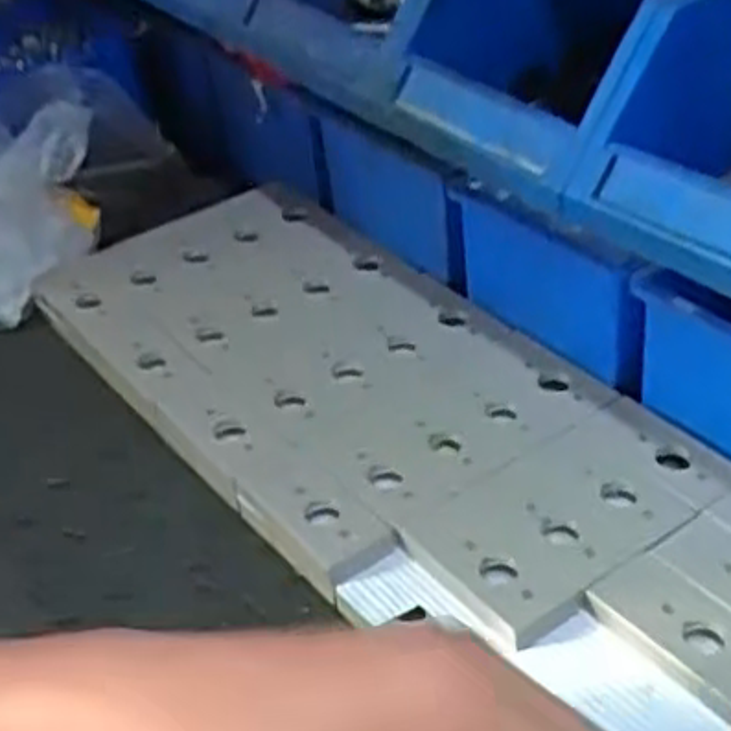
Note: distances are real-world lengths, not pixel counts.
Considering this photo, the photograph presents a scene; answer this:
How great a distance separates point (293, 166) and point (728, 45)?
0.406 m

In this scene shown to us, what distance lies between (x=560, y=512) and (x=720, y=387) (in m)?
0.125

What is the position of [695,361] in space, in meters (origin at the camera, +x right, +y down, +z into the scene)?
(0.185, -0.002, 0.651)

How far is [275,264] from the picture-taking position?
832 millimetres

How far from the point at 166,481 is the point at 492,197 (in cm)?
25.4

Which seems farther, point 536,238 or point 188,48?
point 188,48

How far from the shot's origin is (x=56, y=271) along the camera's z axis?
829mm

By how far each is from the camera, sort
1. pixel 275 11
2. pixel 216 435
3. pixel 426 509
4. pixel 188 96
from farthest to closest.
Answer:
pixel 188 96 → pixel 275 11 → pixel 216 435 → pixel 426 509

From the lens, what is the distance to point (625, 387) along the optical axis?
691 millimetres

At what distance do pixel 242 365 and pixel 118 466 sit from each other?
0.108 m

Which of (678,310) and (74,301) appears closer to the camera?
(678,310)

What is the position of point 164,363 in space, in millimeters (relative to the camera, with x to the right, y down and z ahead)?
(-127, -1, 745)

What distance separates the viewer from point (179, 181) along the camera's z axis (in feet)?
3.155

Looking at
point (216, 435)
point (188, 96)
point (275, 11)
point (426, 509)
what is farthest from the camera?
point (188, 96)

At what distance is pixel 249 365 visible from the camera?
0.748m

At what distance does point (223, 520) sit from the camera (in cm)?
65.0

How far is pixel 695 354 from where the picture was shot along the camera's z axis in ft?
2.127

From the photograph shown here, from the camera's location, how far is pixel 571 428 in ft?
2.206

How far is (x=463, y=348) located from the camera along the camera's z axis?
0.744m

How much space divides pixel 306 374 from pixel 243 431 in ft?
0.211

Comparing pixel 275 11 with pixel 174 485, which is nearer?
pixel 174 485

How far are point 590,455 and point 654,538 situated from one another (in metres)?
0.071

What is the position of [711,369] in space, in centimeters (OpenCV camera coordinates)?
(19.3, 0.2, 64.7)
